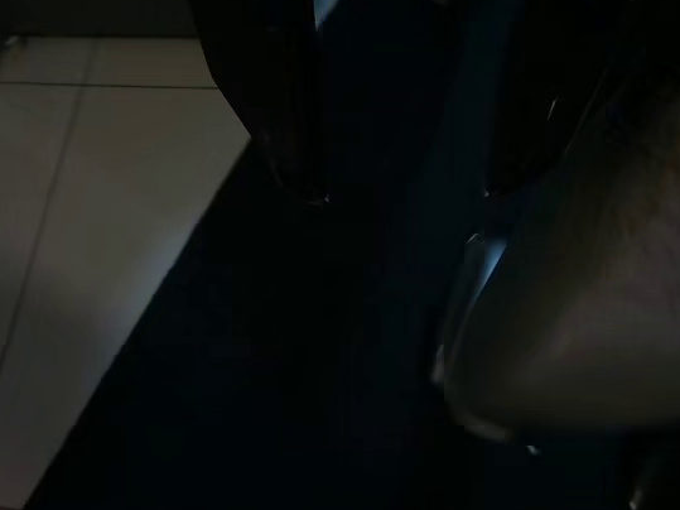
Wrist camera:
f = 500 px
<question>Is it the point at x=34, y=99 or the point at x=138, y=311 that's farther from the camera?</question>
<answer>The point at x=34, y=99.</answer>
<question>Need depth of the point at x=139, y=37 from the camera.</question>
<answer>Approximately 83.0 cm.</answer>
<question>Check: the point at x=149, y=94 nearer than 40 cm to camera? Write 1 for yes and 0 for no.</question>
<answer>0</answer>
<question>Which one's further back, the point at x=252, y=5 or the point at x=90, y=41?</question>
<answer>The point at x=90, y=41.</answer>
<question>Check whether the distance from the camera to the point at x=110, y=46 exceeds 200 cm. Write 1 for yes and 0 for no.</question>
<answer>0</answer>
